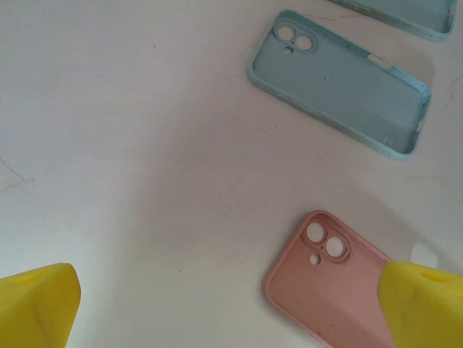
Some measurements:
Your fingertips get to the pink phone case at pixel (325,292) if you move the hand 2.7 inches to the right, 4.1 inches down and 3.5 inches forward.
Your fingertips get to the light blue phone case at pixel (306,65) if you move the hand 2.6 inches to the right, 1.1 inches up and 8.1 inches forward.
